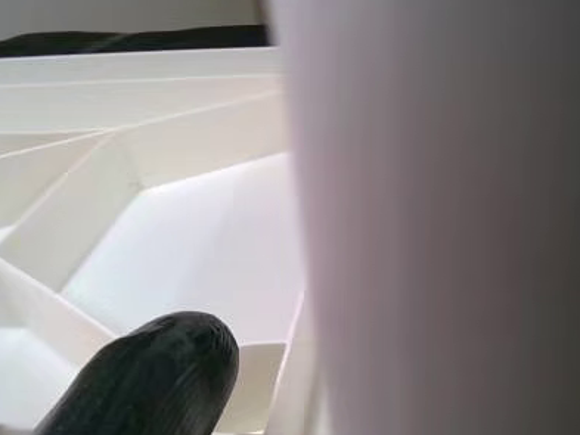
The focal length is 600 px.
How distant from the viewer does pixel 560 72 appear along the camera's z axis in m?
0.047

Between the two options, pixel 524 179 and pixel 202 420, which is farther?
pixel 202 420

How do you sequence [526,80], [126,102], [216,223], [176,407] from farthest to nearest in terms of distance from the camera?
[126,102], [216,223], [176,407], [526,80]

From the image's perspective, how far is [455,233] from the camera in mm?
57

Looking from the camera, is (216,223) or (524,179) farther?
(216,223)

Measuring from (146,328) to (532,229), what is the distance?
0.197ft

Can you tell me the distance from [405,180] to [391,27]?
0.63 inches

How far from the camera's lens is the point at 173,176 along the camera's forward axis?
0.278m

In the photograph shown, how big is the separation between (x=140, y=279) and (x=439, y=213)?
0.154 meters

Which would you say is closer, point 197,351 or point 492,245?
point 492,245

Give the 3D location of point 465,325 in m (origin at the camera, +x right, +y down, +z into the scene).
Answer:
(0.018, 0.011, 0.058)

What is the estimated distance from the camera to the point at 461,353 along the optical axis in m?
0.059

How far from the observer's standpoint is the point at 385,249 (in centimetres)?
7.2

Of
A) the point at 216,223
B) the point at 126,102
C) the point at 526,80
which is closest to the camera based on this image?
the point at 526,80

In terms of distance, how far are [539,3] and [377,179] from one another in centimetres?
2.9

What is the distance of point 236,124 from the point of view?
0.933 feet

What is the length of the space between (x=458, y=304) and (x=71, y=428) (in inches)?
1.62

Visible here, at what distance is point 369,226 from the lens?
76 millimetres

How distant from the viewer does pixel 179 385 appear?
7.5 centimetres

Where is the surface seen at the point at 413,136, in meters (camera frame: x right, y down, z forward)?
(0.013, -0.008, 0.062)

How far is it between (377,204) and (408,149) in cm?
1.1

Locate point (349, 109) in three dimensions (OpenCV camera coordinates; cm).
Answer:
(0.8, -1.4, 7.9)

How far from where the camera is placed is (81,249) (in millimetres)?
246
